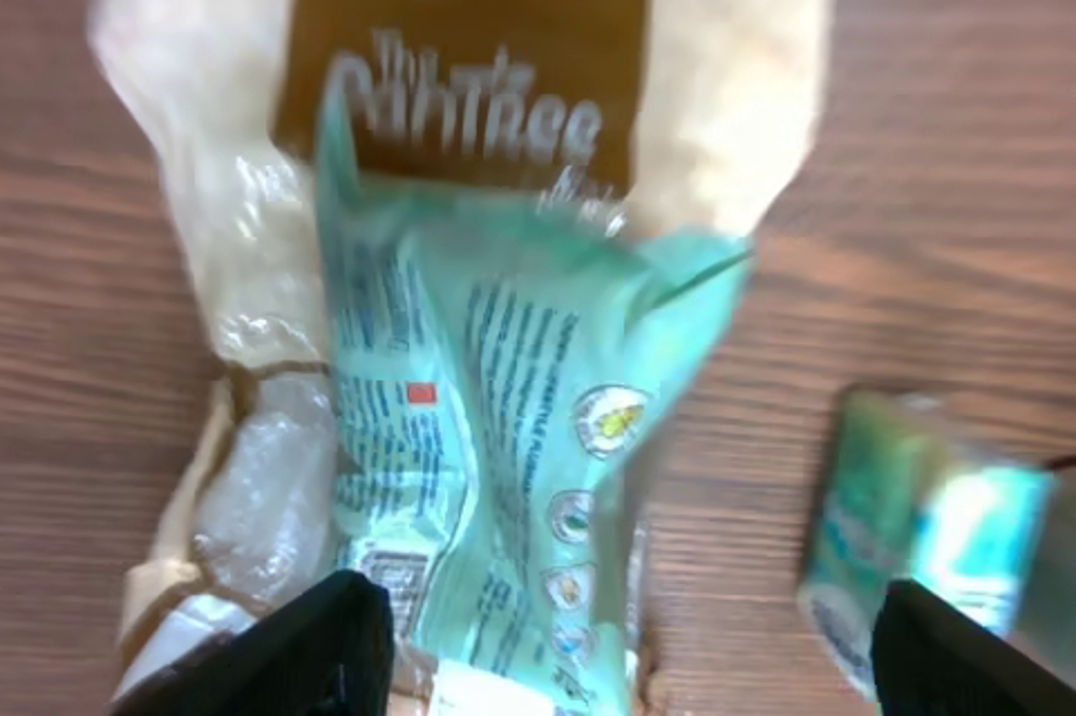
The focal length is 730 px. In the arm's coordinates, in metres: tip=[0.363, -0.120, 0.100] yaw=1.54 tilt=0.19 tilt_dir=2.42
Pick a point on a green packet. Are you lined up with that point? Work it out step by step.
Green packet: pixel (502, 399)
Where the gripper would land: (601, 508)
Offset right in the picture ≈ -0.016 m
Offset up in the picture ≈ 0.020 m
Picture right, in the arm's axes = (cos(yaw), sin(yaw)) = (cos(1.54), sin(1.54)) = (0.031, 1.000)
Picture up, in the arm's axes = (-sin(yaw), cos(yaw)) = (-1.000, 0.031)
Move = offset right * picture right + offset up * picture up = -0.016 * (0.031, 1.000) + 0.020 * (-1.000, 0.031) = (-0.020, -0.015) m
Target = tip + move = (0.363, -0.120) + (-0.020, -0.015) = (0.343, -0.135) m
Distance to move = sqrt((-0.020)^2 + (-0.015)^2) = 0.025 m
Lined up (within 0.02 m)? 0.025 >= 0.02, so no
